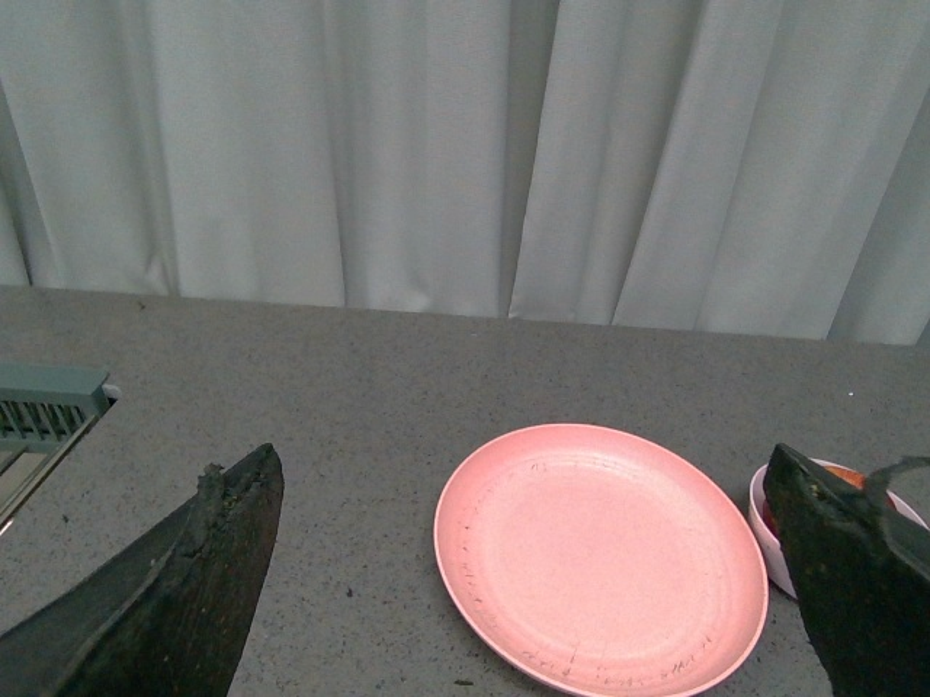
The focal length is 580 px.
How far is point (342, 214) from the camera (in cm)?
65.8
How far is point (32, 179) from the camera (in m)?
0.634
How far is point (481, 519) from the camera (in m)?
0.434
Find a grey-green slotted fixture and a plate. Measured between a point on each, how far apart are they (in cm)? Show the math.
Grey-green slotted fixture: at (44, 408), depth: about 57.0 cm
Plate: at (599, 555), depth: about 41.6 cm
Difference in the image plane: about 52.1 cm
Depth difference = 57.0 - 41.6 = 15.4 cm
Straight-line distance = sqrt(difference in the image plane^2 + depth difference^2) = sqrt(52.1^2 + 15.4^2) = 54.3 cm
